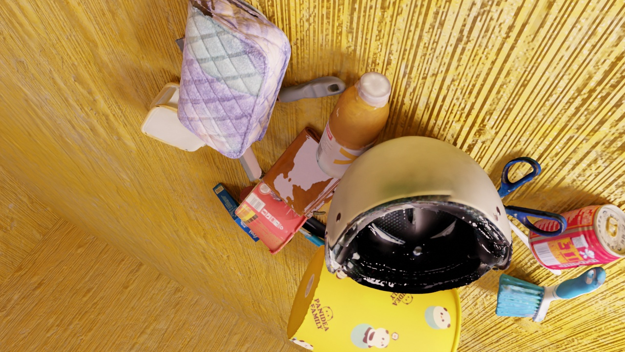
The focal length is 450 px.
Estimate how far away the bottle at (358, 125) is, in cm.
57.6
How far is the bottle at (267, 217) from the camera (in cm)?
100.0
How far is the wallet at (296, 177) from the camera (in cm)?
71.1
